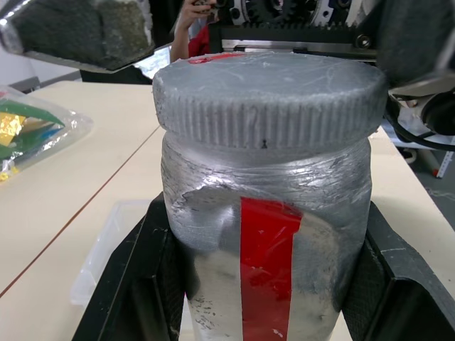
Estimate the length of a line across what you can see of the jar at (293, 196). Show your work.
True size: about 4.7 cm
Endpoints: (164, 196), (370, 196)
Size in the image = 370 - 164 = 206 px
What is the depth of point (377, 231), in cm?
6.6
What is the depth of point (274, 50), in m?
0.10
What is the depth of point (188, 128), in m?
0.05
